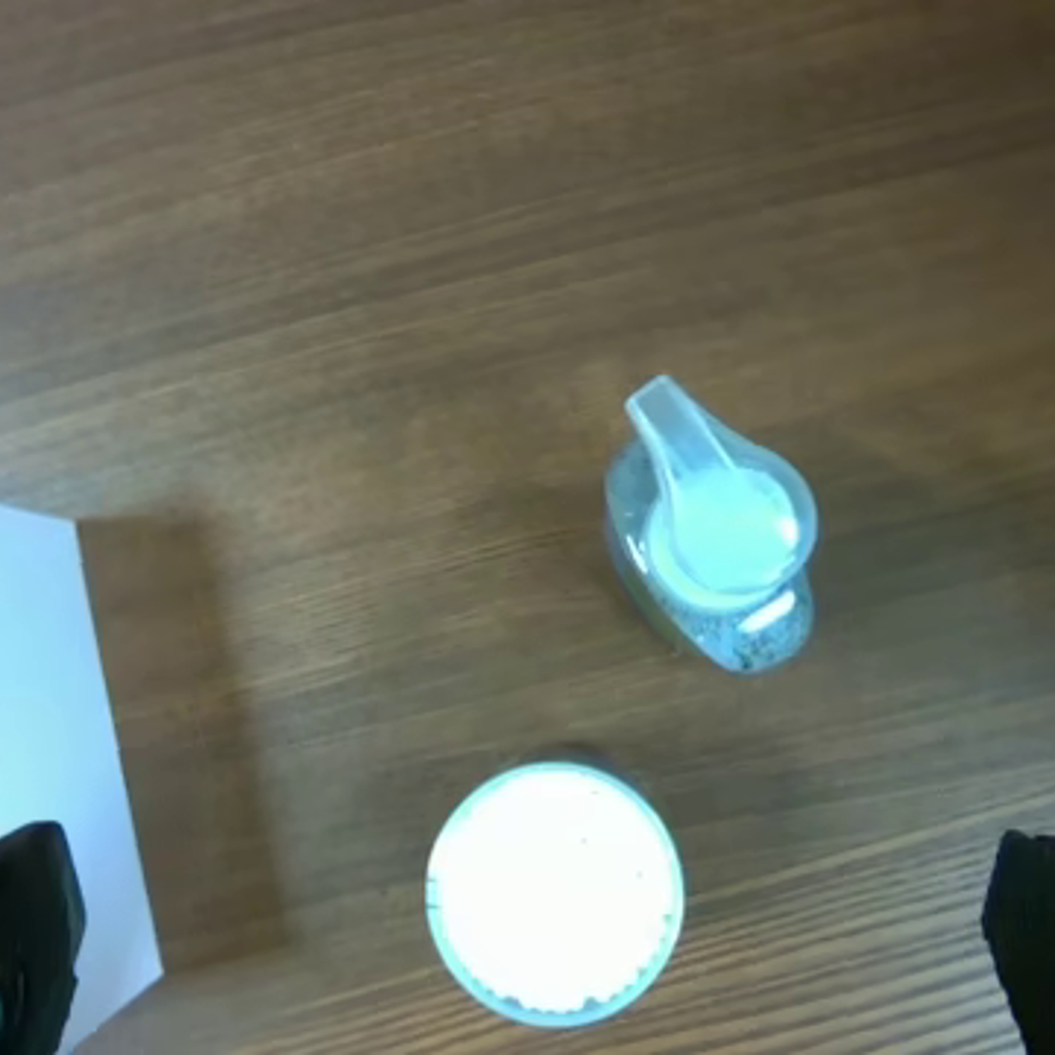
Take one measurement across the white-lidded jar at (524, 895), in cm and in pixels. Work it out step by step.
Real size ≈ 8.2 cm
Edges: (426, 895), (684, 895)
Apparent size = 684 − 426 = 258 px
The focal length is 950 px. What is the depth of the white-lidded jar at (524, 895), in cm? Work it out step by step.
Distance from the camera = focal length × real size / apparent size = 950 × 8.2 / 258 = 30.2 cm
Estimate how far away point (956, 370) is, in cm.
39.9
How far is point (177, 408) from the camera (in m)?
0.404
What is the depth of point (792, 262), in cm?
40.7
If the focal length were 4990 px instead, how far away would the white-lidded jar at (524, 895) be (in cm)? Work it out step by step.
Distance from the camera = focal length × real size / apparent size = 4990 × 8.2 / 258 = 158.6 cm
